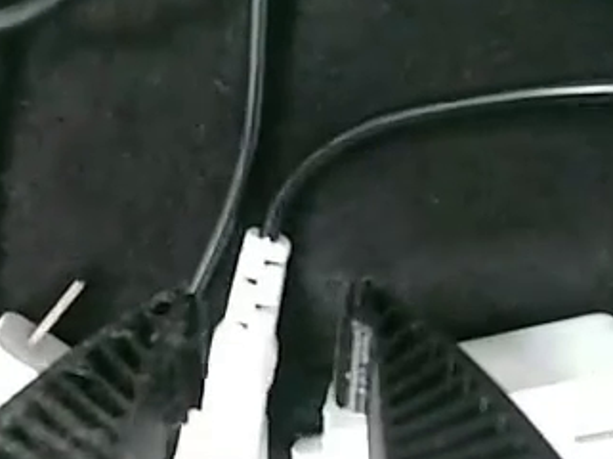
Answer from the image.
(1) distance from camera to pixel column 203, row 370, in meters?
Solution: 0.127 meters
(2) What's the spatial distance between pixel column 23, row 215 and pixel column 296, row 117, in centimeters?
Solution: 4.9 centimeters
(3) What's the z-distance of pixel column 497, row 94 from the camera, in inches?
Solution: 4.9 inches
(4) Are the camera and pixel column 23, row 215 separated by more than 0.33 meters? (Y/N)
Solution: N
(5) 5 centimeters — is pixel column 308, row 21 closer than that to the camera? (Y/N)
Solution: N
